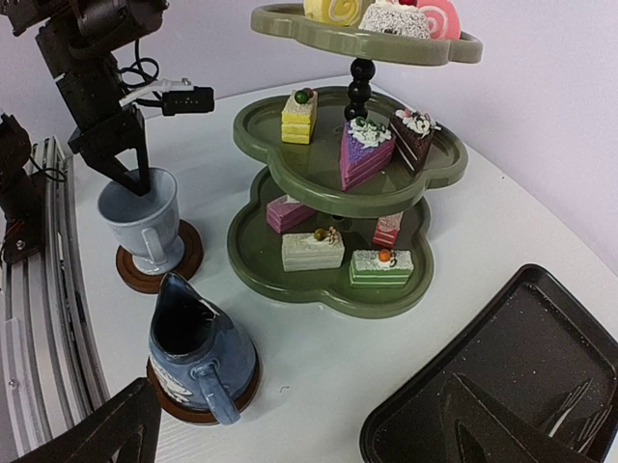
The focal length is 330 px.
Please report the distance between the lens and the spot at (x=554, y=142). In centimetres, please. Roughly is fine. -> The depth is 45 cm.
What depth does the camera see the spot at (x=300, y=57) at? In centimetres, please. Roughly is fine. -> 71 cm.
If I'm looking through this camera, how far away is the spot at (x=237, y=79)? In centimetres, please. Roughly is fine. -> Somewhere near 66 cm.
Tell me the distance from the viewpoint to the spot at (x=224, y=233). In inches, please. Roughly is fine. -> 16 in or so.
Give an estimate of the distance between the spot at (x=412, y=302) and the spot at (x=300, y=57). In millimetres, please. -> About 623 mm, straight-line.
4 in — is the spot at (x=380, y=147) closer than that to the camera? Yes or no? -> No
